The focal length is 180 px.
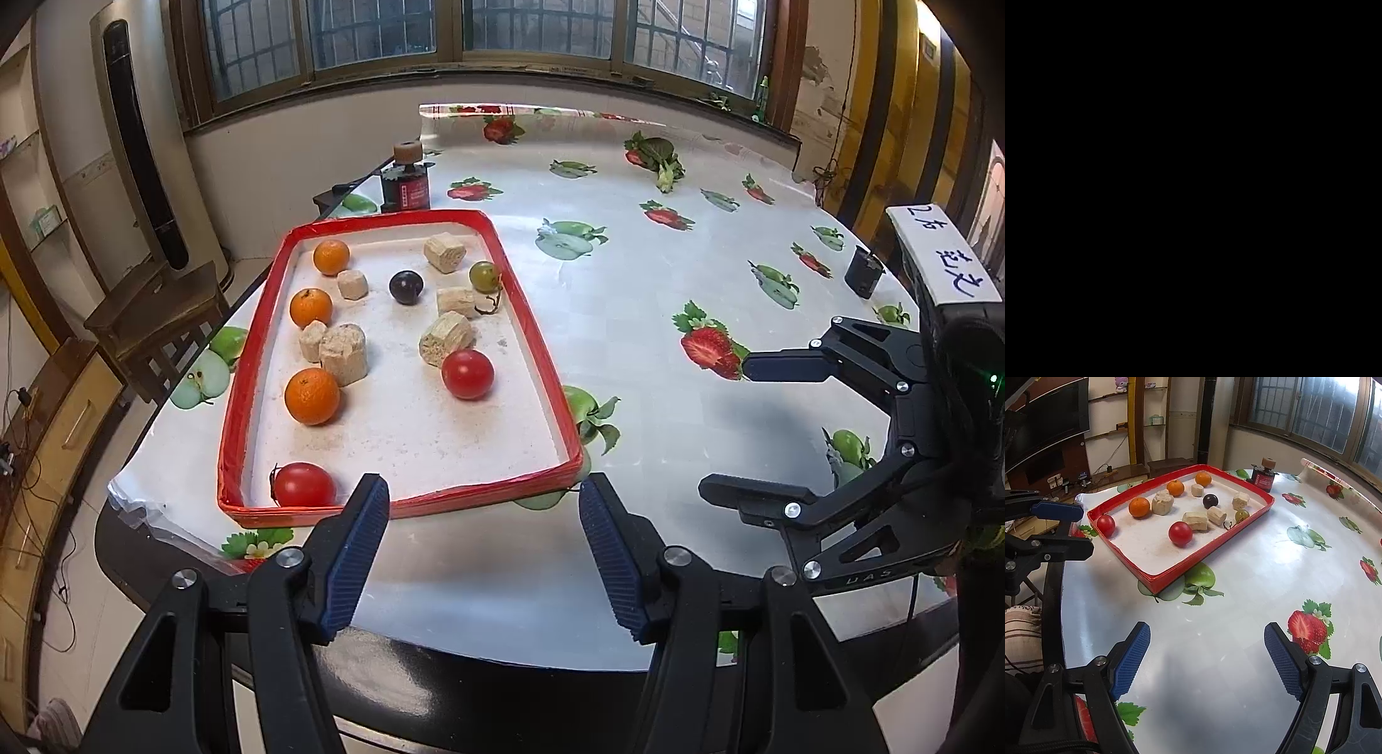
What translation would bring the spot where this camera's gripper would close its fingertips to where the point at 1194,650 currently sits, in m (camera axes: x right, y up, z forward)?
(-0.010, -0.037, 0.030)

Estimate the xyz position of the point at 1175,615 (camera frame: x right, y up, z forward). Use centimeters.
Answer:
(-2.0, -5.2, 18.2)

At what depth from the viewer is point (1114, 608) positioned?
183 millimetres

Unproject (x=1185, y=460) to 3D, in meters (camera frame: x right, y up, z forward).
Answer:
(-0.092, 1.007, 1.497)

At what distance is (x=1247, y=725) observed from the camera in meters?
0.10

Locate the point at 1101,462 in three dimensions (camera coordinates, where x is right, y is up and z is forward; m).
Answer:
(-1.081, 1.194, 1.610)

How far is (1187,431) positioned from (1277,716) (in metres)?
2.42

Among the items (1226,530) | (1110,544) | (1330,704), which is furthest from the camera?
(1226,530)

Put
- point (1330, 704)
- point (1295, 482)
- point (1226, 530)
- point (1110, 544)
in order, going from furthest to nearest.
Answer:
point (1295, 482) → point (1226, 530) → point (1110, 544) → point (1330, 704)

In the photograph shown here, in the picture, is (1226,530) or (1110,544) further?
(1226,530)

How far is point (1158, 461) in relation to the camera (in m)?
1.46

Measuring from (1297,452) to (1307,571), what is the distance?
1.51m

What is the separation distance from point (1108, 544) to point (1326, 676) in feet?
0.84

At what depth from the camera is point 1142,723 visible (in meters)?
0.10

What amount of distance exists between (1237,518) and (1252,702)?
26.0 centimetres

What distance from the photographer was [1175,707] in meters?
0.12

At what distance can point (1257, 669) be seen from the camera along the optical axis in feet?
0.47

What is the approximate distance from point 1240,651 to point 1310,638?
8.8 centimetres

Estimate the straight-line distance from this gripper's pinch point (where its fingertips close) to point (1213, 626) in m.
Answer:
0.05

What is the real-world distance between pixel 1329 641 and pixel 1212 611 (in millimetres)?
152

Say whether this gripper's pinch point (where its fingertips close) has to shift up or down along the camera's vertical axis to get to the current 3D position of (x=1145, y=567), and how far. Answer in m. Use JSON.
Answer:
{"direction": "up", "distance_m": 0.043}

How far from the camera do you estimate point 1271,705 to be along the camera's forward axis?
0.379 ft

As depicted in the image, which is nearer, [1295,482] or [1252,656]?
[1252,656]

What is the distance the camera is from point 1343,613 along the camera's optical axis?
178 millimetres

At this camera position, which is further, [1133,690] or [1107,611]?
[1107,611]

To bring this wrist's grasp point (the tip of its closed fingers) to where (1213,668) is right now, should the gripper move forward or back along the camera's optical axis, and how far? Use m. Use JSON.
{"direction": "forward", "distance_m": 0.018}

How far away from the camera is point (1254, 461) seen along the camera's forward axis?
5.271 ft
